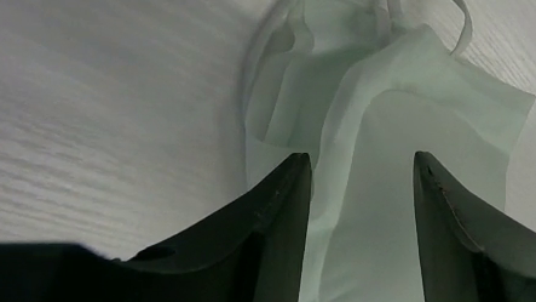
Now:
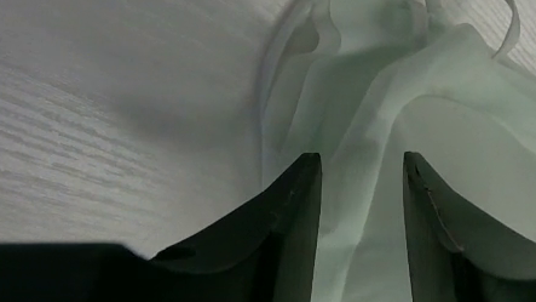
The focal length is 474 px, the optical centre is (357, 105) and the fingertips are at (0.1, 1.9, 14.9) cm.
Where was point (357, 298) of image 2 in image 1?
[335, 279]
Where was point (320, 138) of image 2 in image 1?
[299, 130]
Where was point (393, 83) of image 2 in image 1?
[362, 78]
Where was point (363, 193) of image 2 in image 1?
[339, 179]
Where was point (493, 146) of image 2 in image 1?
[456, 140]
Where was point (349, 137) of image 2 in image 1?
[325, 129]
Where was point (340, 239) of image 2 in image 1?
[317, 224]
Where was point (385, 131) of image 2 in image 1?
[356, 122]
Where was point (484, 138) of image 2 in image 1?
[447, 133]
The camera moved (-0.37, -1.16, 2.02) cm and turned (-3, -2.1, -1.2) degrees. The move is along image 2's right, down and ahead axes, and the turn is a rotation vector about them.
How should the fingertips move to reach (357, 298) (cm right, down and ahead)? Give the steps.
Same point in image 1: (335, 279)
Lens distortion: small
Corrected for the turn = (335, 279) rotated by (3, 2.1, 1.2) degrees = (349, 251)
Shift in y = 251 − 298 = -47 px
Pixels from centre = 251 − 105 = 146 px
Depth = (focal length × move down − pixels from centre × move ahead) ÷ shift = (474 × (-1.16) − 146 × 2.02) ÷ (-47) = (-549.84 − 294.92) ÷ (-47) = -844.76 ÷ (-47) = 18.0 cm
Right of the camera = (x − centre x) × depth ÷ focal length = (357 − 357) × 18.0 ÷ 474 = 0.0 cm
Down from the camera = (y − centre y) × depth ÷ focal length = (298 − 105) × 18.0 ÷ 474 = 7.3 cm
Offset = (right, down, depth) − fingertips = (0.0, 7.3, 18.0) − (0.1, 1.9, 14.9) = (-0.1, 5.4, 3.1) cm
Would closing now pinch that exact spot? no
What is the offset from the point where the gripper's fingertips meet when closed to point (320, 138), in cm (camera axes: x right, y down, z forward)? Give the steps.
Same point in image 1: (299, 130)
Lens distortion: small
Corrected for the turn = (299, 130) rotated by (3, 2.1, 1.2) degrees = (316, 104)
Shift in y = 104 − 138 = -34 px
Pixels from centre = 104 − 105 = -1 px
Depth = (focal length × move down − pixels from centre × move ahead) ÷ shift = (474 × (-1.16) − (-1) × 2.02) ÷ (-34) = (-549.84 − (-2.02)) ÷ (-34) = -547.82 ÷ (-34) = 16.1 cm
Right of the camera = (x − centre x) × depth ÷ focal length = (320 − 357) × 16.1 ÷ 474 = -1.3 cm
Down from the camera = (y − centre y) × depth ÷ focal length = (138 − 105) × 16.1 ÷ 474 = 1.1 cm
Offset = (right, down, depth) − fingertips = (-1.3, 1.1, 16.1) − (0.1, 1.9, 14.9) = (-1.4, -0.8, 1.2) cm
Would closing now pinch that exact spot? maybe
